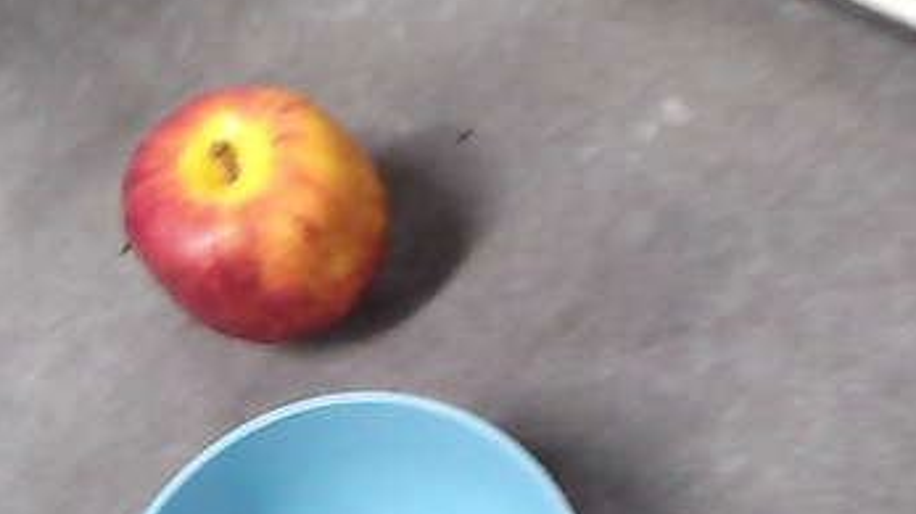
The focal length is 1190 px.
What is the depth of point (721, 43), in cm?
38.3
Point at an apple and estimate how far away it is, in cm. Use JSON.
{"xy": [252, 206], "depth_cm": 32.6}
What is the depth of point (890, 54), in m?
0.36
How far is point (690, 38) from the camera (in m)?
0.39
